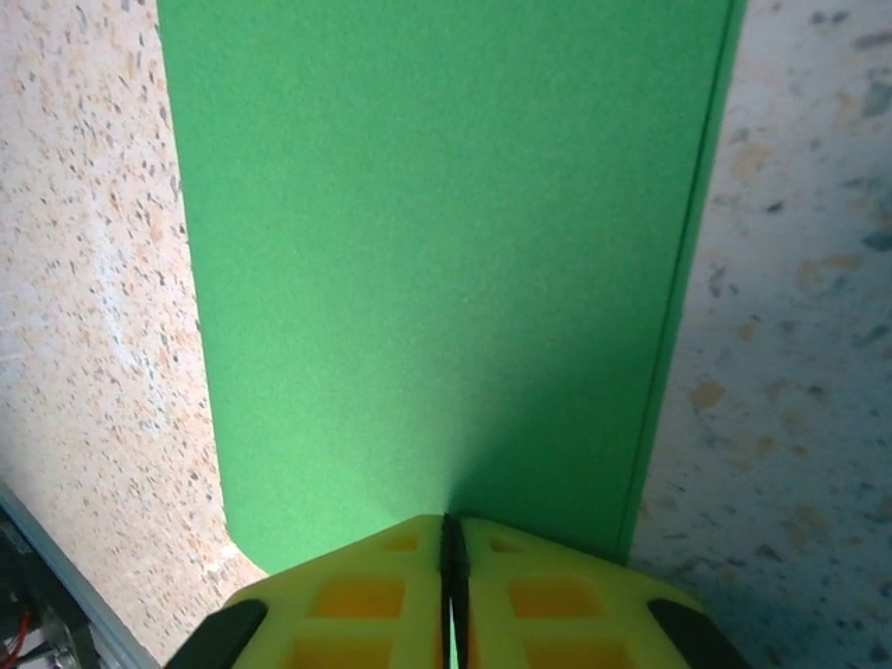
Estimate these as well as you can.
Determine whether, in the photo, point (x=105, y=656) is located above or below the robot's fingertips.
In the photo, point (x=105, y=656) is below the robot's fingertips.
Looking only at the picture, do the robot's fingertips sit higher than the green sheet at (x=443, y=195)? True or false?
False.
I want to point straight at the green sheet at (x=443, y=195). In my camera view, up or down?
Needs to go up.
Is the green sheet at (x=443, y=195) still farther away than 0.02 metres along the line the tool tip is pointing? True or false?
False
